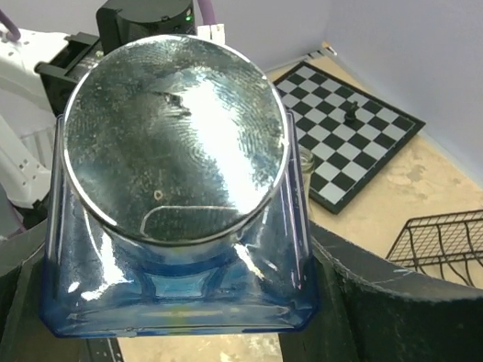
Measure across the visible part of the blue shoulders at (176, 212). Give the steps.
Physical span ≈ 6.9 cm
Edge pixels: (171, 33), (180, 335)
Span in the image = √((180 − 171)² + (335 − 33)²) = 302 px
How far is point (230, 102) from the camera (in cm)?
9.3
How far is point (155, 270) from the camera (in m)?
0.08
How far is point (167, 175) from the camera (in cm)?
8.3
